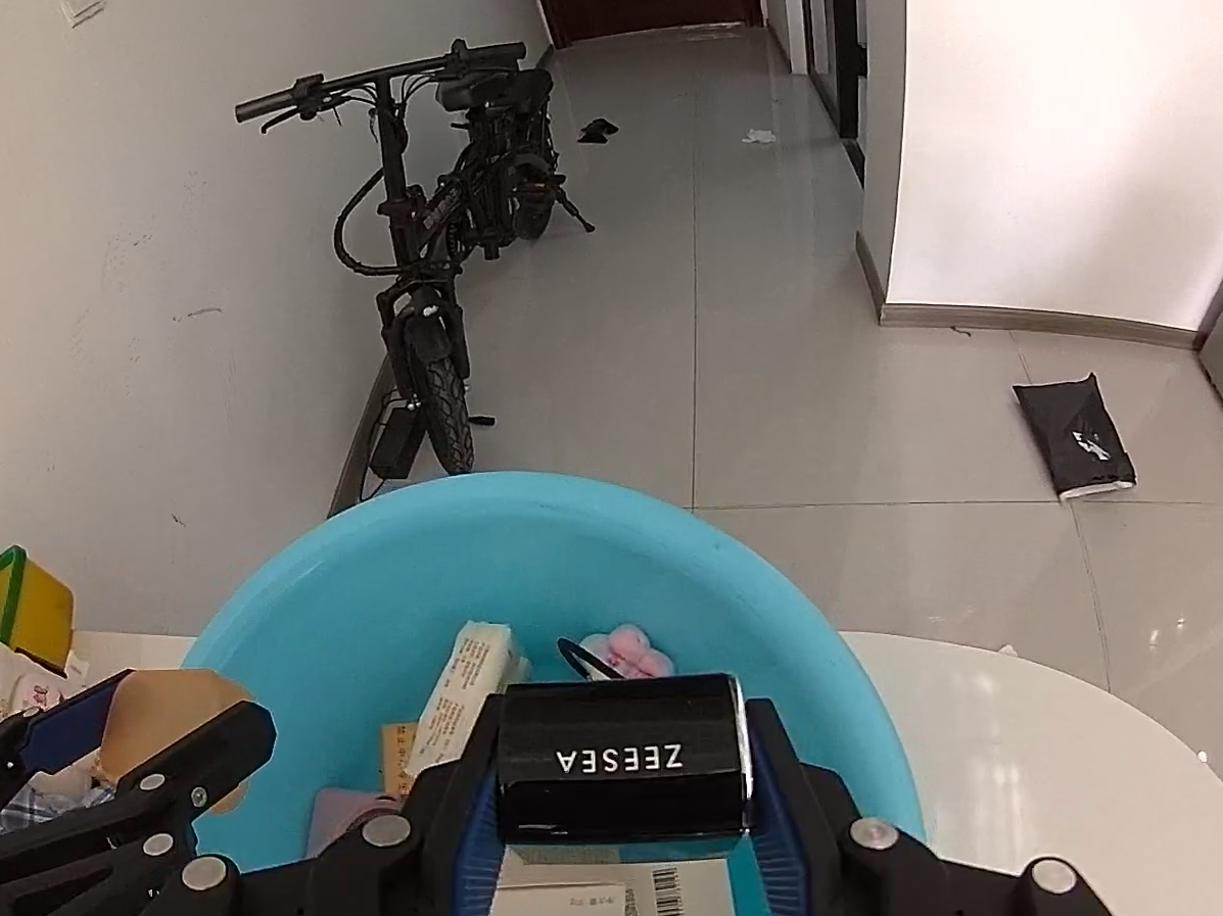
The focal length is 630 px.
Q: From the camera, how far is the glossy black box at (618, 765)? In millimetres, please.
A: 94 mm
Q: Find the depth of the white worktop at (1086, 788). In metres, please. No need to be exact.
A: 0.23 m
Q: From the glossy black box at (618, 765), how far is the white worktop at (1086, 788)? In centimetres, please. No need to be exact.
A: 28 cm
